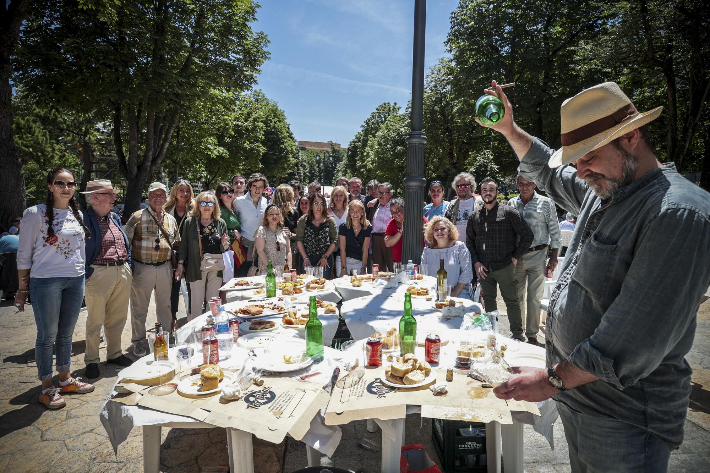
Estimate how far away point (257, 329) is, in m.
3.123
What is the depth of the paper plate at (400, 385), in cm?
208.4
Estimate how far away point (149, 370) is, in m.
2.229
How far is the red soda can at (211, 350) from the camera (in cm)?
237.7
